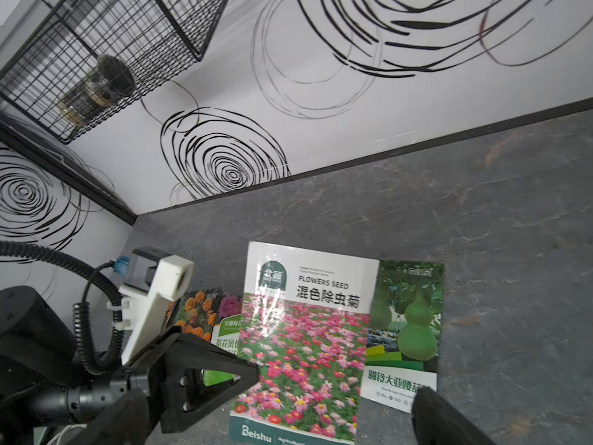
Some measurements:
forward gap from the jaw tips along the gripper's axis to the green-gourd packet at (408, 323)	0.208 metres
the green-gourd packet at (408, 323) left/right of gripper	right
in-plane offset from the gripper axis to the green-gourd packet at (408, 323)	0.158 metres right, 0.152 metres down
